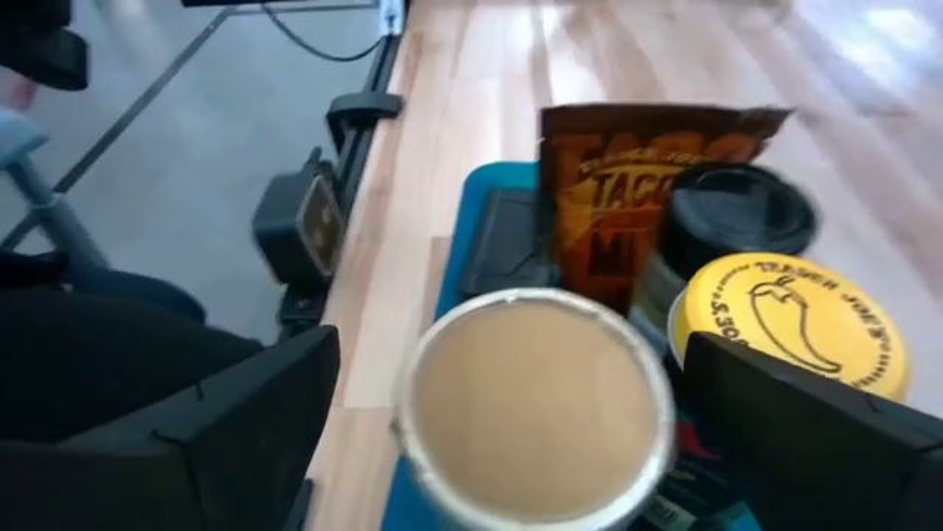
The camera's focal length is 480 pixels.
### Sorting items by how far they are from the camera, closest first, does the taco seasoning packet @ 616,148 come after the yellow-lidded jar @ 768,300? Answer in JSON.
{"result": "yes"}

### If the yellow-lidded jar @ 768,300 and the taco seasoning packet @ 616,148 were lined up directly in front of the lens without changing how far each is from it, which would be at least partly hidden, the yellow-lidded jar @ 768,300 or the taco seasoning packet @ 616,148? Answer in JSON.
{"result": "the taco seasoning packet"}

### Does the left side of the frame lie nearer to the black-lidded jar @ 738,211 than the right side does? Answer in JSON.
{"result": "no"}

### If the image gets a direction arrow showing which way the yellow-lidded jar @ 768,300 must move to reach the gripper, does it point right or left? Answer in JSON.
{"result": "left"}

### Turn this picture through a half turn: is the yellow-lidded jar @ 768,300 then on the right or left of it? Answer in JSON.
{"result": "left"}

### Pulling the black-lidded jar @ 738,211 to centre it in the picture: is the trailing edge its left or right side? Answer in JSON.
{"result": "right"}

